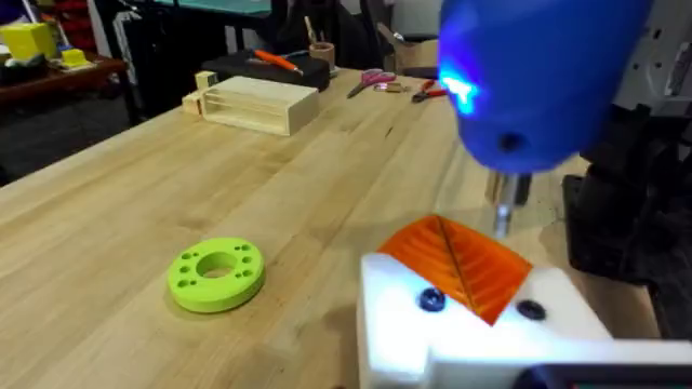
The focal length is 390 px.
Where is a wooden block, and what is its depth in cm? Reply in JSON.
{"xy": [254, 103], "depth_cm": 68.4}
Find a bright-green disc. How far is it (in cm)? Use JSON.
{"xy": [216, 275], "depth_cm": 39.0}
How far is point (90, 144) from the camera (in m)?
2.533
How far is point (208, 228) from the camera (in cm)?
45.7
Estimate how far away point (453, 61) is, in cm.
8.9
